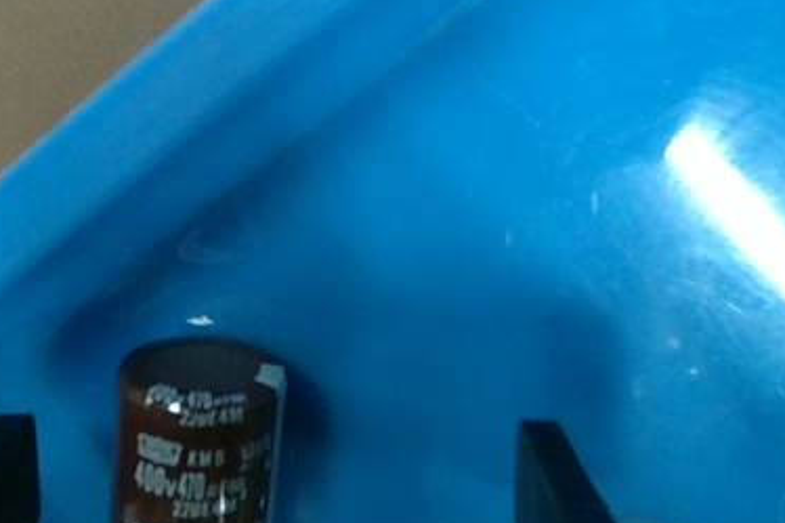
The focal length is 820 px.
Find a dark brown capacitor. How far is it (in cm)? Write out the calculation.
Position in the image: (202, 400)
Endpoints: (111, 490), (270, 499)
Size in pixels = sqrt((270 - 111)^2 + (499 - 490)^2) = 159 px
True size: about 2.7 cm
Depth = focal length * true size / size in pixels = 820 * 2.7 / 159 = 13.9 cm
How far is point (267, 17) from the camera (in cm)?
11.4
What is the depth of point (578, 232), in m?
0.144
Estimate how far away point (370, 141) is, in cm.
14.6
